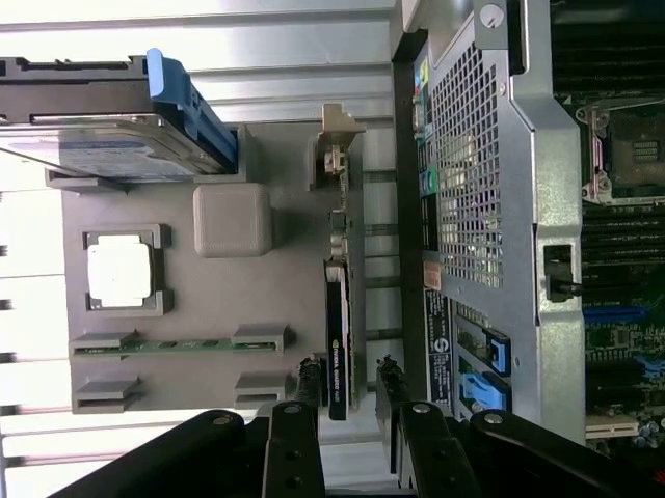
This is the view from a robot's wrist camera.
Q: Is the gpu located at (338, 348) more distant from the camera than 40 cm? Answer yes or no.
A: No
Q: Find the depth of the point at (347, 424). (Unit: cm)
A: 31.3 cm
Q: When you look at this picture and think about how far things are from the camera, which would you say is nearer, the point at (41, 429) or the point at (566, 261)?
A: The point at (566, 261)
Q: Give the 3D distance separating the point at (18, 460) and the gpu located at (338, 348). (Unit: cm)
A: 27.6 cm
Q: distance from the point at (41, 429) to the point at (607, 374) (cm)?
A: 42.5 cm
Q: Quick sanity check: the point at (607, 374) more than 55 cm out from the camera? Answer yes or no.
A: No
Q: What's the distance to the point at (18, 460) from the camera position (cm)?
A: 30.9 cm
